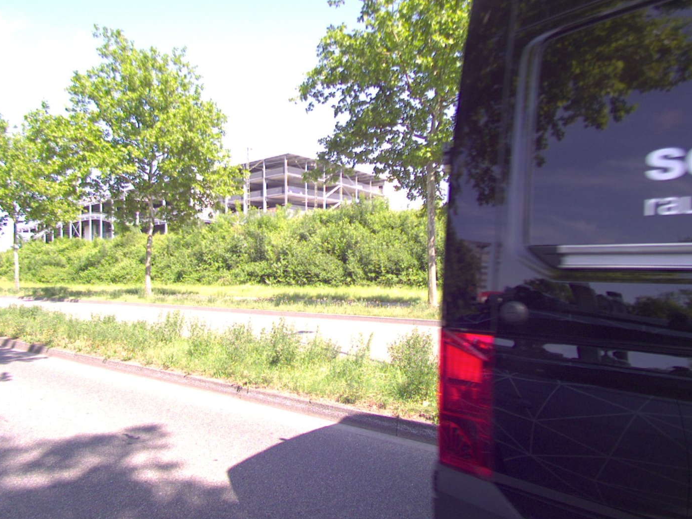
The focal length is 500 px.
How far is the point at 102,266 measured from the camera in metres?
47.4

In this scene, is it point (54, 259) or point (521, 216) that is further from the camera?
point (54, 259)

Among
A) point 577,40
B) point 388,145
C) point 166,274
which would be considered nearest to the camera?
point 577,40

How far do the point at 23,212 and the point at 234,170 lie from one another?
63.5ft

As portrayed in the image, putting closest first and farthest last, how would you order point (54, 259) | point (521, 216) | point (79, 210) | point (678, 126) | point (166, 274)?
point (678, 126)
point (521, 216)
point (79, 210)
point (166, 274)
point (54, 259)

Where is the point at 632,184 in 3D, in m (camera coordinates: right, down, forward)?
(0.71, -0.19, 1.35)

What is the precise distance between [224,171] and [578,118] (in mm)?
23064

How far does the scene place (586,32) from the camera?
1.28m

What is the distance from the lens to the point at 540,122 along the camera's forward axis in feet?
4.55

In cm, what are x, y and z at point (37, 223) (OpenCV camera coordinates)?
(-2444, -277, 3672)

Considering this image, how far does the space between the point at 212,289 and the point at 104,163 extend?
1565cm

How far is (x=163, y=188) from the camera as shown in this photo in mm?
22910

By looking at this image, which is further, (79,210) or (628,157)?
(79,210)

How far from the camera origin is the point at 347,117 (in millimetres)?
1899

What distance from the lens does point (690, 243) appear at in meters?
1.17

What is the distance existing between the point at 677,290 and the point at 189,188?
23.6m

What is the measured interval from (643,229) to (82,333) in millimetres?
9477

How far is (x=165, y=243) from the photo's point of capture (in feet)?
165

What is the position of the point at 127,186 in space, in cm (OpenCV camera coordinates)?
(-1171, -378, 2531)

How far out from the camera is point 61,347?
8.25 metres

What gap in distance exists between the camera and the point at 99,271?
4673 centimetres

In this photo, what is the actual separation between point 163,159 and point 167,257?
24440mm

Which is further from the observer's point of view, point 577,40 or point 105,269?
point 105,269
